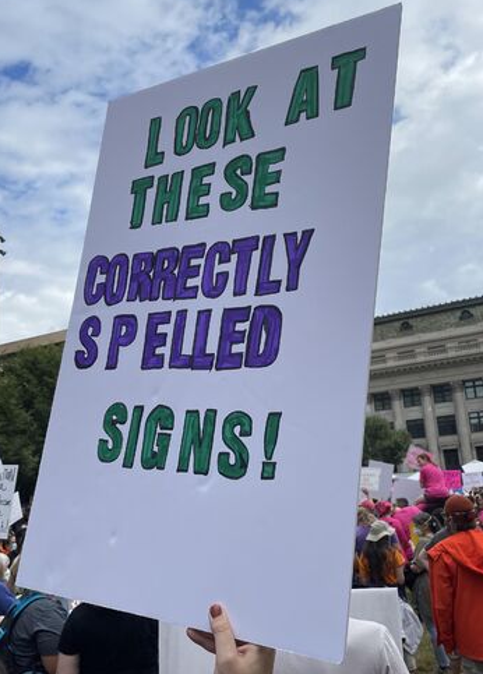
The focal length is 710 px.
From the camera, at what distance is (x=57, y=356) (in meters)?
41.5

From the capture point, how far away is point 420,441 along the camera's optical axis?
73.7m

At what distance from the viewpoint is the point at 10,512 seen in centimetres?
1006

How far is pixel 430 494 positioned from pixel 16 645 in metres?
6.70

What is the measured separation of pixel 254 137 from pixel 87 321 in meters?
0.69

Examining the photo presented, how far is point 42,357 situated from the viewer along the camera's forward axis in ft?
129

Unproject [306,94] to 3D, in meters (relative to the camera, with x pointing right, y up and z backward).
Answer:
(0.16, 0.59, -1.77)

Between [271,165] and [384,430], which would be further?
[384,430]

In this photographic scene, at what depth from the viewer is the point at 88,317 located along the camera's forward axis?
2.05 meters

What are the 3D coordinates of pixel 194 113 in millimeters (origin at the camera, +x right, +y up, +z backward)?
(-127, 612, -2012)

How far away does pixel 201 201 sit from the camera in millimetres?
1917

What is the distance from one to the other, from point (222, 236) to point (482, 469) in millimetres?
21516

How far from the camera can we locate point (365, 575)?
6646mm

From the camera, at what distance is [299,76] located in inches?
70.6

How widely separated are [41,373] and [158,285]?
38.7m

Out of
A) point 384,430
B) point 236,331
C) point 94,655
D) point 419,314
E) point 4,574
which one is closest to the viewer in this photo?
point 236,331

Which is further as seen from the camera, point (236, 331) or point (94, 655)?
point (94, 655)

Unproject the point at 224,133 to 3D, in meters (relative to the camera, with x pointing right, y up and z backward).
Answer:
(-0.05, 0.54, -1.93)

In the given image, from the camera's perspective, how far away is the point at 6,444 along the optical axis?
106 ft

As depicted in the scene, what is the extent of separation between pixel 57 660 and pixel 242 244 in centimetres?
262

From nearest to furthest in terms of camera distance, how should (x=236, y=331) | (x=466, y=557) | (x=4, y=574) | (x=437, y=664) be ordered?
1. (x=236, y=331)
2. (x=466, y=557)
3. (x=4, y=574)
4. (x=437, y=664)

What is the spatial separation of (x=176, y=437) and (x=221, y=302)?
35 centimetres

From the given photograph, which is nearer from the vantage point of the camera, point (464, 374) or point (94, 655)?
point (94, 655)
